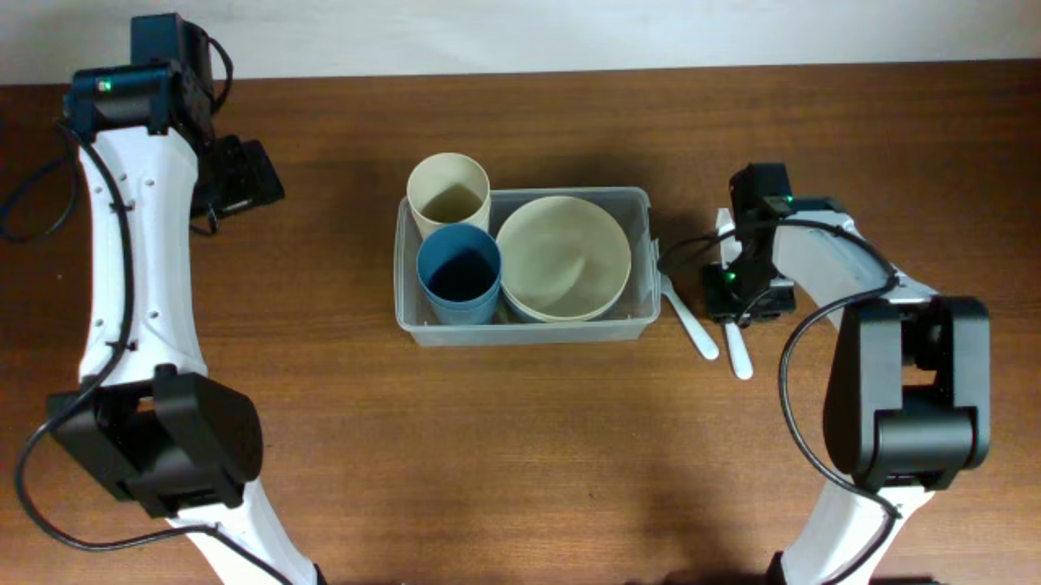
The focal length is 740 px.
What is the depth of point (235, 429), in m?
0.50
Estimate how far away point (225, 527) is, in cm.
55.3
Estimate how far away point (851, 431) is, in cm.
52.0
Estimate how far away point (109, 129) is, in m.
0.51
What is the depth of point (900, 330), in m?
0.50
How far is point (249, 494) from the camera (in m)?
0.56
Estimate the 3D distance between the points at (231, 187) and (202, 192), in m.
0.05
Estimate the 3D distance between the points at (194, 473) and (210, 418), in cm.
6.5
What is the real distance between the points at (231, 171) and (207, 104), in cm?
13.4
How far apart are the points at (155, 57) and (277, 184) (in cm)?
17.3
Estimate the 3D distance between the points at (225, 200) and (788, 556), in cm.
62.0
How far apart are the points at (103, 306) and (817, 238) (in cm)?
54.7
